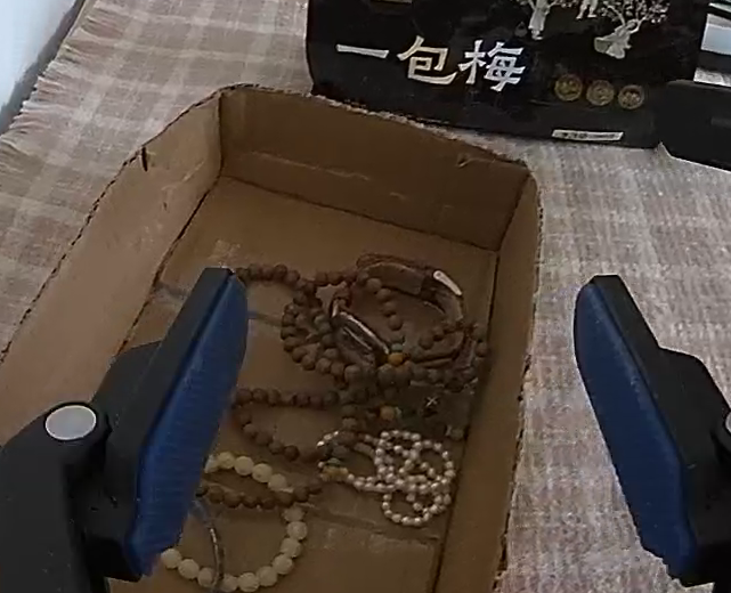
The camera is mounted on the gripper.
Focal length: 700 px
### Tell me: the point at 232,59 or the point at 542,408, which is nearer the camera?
The point at 542,408.

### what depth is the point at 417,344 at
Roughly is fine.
316 millimeters.

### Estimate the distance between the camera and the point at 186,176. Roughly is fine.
338 millimeters.

